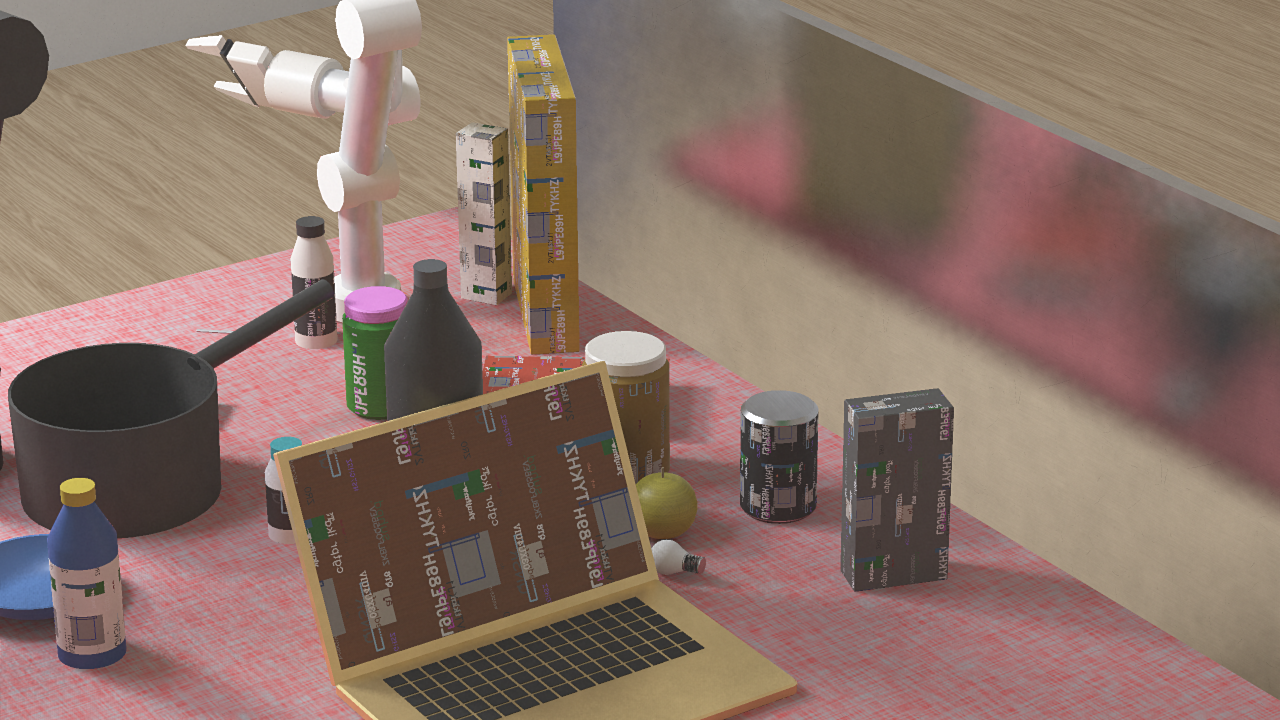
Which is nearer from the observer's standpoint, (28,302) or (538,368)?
(538,368)

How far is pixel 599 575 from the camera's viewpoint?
9.705 ft

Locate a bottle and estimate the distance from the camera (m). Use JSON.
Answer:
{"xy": [308, 273], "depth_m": 3.441}

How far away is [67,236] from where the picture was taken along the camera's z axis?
5814 mm

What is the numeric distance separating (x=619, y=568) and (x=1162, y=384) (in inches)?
21.56

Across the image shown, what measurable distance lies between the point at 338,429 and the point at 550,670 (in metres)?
0.554

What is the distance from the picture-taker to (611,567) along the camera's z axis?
296.5 cm

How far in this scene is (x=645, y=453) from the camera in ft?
10.360

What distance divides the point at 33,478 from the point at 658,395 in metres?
0.602

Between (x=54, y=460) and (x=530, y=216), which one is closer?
(x=54, y=460)

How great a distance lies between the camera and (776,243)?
3558 millimetres

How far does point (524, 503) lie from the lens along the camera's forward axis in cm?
292.5

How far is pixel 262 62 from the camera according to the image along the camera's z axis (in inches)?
145.70

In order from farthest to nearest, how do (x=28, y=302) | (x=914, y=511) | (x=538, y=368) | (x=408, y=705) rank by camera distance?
1. (x=28, y=302)
2. (x=538, y=368)
3. (x=914, y=511)
4. (x=408, y=705)

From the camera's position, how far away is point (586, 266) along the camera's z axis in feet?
12.841

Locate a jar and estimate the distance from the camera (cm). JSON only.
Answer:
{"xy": [367, 347], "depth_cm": 328.1}

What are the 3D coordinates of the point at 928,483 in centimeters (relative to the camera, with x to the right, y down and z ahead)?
(26.3, 11.2, 296.0)

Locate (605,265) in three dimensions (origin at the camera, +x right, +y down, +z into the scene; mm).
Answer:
(-41, -113, 3876)

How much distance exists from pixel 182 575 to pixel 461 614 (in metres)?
0.302
